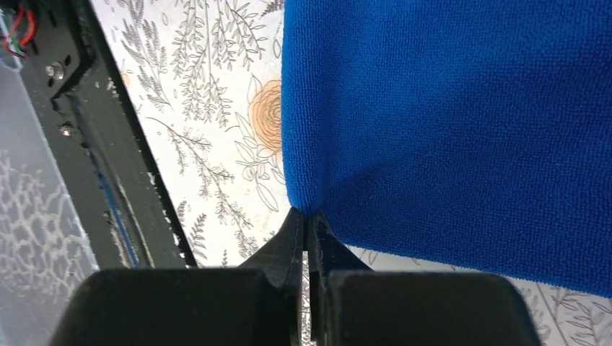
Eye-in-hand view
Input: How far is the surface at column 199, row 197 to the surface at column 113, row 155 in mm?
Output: 96
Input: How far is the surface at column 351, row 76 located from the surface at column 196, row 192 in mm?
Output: 136
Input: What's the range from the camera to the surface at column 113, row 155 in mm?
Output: 252
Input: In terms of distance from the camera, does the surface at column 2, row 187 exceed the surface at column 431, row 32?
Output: Yes.
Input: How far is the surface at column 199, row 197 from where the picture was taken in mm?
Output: 216
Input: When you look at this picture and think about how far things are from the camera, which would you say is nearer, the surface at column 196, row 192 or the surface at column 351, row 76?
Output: surface at column 351, row 76
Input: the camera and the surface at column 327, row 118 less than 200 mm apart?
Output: Yes.
